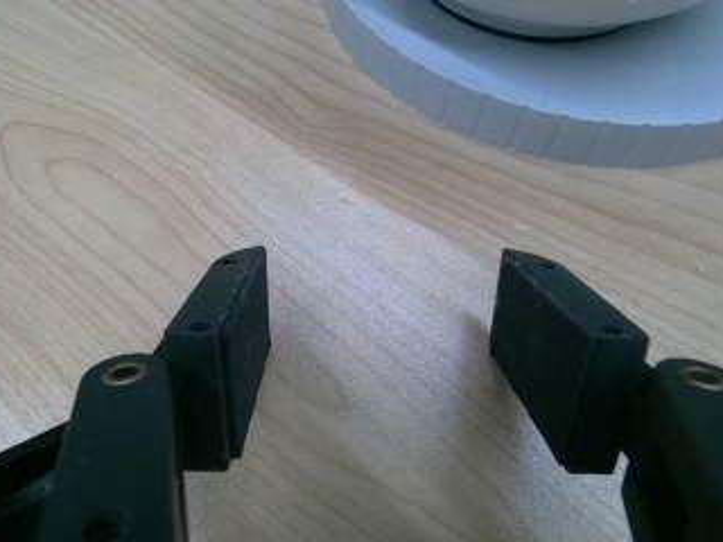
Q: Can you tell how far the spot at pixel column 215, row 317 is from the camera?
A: Roughly 6.9 centimeters.
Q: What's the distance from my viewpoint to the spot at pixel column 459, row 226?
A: Roughly 12.4 centimeters.
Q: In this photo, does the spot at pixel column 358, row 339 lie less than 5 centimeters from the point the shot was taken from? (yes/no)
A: No.
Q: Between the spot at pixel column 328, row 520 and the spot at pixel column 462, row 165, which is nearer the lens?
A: The spot at pixel column 328, row 520.
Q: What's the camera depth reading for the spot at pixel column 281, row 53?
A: Roughly 15.5 centimeters.
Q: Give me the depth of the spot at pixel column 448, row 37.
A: Roughly 14.1 centimeters.
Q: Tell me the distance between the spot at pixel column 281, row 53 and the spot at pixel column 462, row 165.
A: Roughly 7.0 centimeters.
